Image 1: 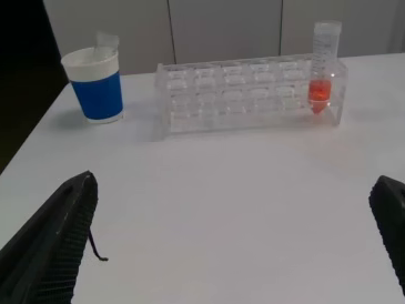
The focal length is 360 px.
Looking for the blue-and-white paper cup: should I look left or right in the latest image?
Left
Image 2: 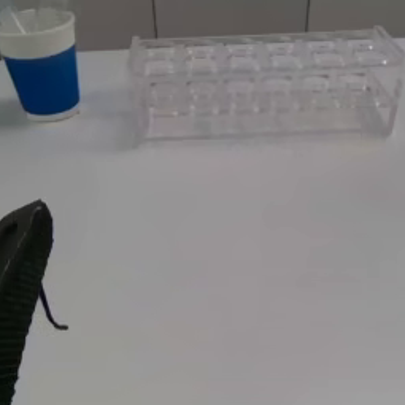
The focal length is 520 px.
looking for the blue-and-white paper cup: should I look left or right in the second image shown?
Left
